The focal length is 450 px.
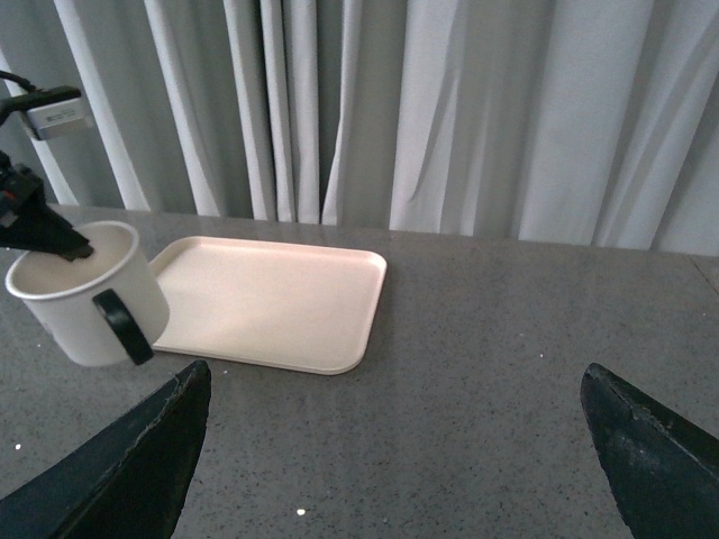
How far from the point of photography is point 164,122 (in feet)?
2.26

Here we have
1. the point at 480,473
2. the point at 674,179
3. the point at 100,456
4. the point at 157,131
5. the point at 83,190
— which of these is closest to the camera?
the point at 100,456

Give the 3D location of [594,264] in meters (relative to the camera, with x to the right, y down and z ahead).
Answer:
(0.318, -0.014, 0.603)

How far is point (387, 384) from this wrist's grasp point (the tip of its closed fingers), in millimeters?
330

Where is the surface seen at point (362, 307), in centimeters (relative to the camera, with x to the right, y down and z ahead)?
(0.3, 3.8, 52.1)

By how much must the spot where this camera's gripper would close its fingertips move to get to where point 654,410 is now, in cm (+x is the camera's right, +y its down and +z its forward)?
(4.6, 0.2, -1.9)

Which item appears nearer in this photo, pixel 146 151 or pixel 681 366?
pixel 681 366

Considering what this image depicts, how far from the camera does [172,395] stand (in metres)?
0.08

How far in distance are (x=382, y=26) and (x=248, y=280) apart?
35.4 cm

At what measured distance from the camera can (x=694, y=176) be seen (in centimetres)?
56.0

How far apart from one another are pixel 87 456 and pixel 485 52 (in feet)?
1.84

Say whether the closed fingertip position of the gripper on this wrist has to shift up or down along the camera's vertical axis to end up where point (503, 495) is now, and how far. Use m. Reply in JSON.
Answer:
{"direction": "down", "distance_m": 0.140}

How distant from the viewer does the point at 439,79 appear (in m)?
0.52

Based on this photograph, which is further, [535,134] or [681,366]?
[535,134]

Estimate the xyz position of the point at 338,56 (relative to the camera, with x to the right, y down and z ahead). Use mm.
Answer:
(-27, -280, 571)

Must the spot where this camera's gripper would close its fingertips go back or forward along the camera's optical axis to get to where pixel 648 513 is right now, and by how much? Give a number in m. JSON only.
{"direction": "back", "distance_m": 0.021}

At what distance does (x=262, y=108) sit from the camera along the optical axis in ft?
2.05

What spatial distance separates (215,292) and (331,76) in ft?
1.04

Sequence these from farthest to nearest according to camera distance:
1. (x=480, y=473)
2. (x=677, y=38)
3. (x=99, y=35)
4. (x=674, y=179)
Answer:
(x=99, y=35) → (x=674, y=179) → (x=677, y=38) → (x=480, y=473)

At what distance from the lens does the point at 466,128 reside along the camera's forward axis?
0.57 m

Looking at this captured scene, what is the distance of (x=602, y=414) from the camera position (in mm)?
92

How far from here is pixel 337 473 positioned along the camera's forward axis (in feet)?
1.12

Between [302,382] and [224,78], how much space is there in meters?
0.46

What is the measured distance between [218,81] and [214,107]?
0.129ft

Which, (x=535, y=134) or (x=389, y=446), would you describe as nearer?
(x=389, y=446)

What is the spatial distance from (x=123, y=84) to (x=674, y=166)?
75.7 cm

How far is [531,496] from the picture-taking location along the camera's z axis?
0.32 m
